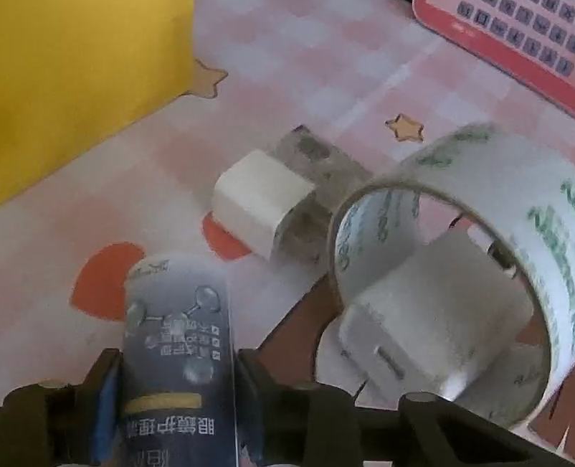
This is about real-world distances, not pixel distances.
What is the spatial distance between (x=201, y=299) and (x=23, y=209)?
108 millimetres

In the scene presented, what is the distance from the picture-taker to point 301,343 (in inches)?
7.10

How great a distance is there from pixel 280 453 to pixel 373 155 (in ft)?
0.565

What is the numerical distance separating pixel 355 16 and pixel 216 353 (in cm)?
27.1

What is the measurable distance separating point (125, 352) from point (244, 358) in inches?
1.22

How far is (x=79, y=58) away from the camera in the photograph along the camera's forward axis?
0.617 ft

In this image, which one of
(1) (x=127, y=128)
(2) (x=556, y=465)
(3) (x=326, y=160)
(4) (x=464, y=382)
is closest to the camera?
(2) (x=556, y=465)

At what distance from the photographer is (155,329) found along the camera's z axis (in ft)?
0.420

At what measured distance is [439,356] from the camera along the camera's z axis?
14.8 cm

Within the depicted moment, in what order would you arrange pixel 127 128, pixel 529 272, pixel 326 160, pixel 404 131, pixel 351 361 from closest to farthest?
pixel 529 272 < pixel 351 361 < pixel 326 160 < pixel 127 128 < pixel 404 131

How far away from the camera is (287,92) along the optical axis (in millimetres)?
266

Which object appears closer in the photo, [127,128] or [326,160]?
[326,160]

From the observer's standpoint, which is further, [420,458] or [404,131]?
[404,131]

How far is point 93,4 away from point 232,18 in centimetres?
14.5

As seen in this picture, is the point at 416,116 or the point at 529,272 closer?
the point at 529,272

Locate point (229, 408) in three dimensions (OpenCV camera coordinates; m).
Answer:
(-0.013, 0.042, 0.123)

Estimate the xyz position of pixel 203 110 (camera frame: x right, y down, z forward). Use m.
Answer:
(-0.039, -0.059, 0.249)

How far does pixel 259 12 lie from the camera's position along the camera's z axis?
0.317 m

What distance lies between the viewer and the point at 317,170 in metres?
0.209

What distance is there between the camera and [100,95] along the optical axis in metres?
0.210

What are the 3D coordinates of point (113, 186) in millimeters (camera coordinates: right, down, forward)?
(-71, -19, 212)

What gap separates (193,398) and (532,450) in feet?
0.249

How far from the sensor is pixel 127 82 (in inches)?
8.58
